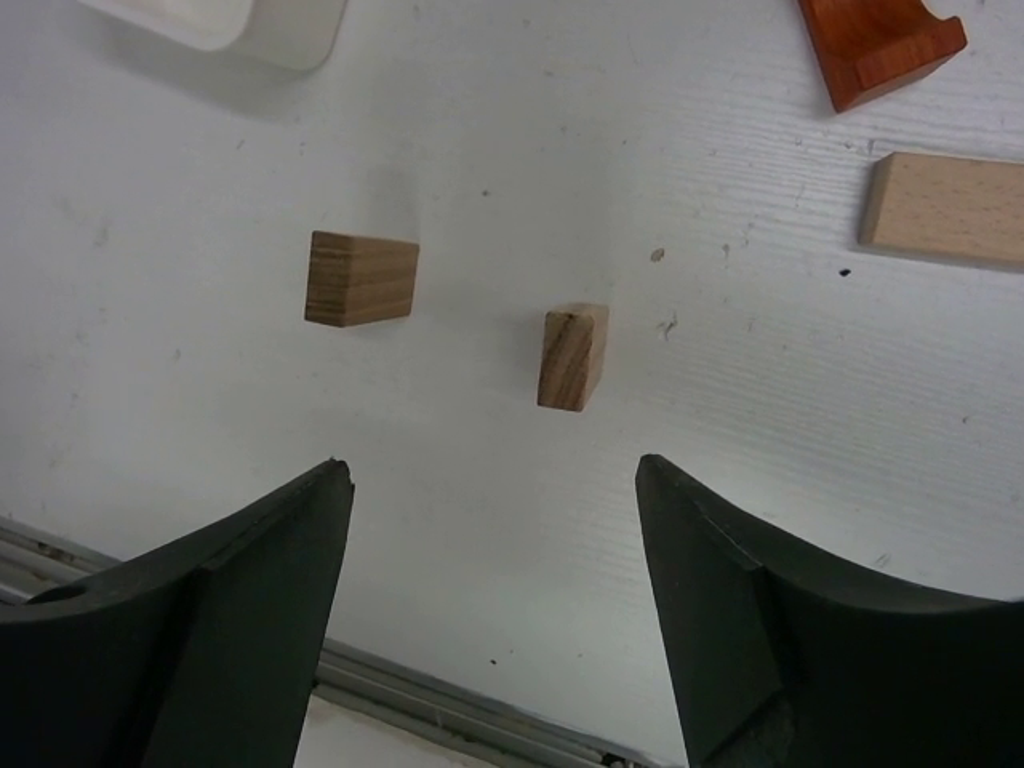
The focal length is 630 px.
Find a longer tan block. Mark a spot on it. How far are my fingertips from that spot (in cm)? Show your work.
Where the fingertips would meet: at (492, 470), depth ≈ 14.9 cm
Longer tan block: at (943, 207), depth ≈ 20.0 cm
Forward = object depth - fingertip depth = 20.0 - 14.9 = 5.1 cm
Right of the fingertips ≈ 14.2 cm
Down from the fingertips ≈ -7.7 cm
Total distance = sqrt(forward^2 + right^2 + down^2) = sqrt(5.1^2 + 14.2^2 + (-7.7)^2) = 16.9 cm
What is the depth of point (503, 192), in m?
0.245
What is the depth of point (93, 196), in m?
0.287
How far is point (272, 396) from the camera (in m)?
0.285
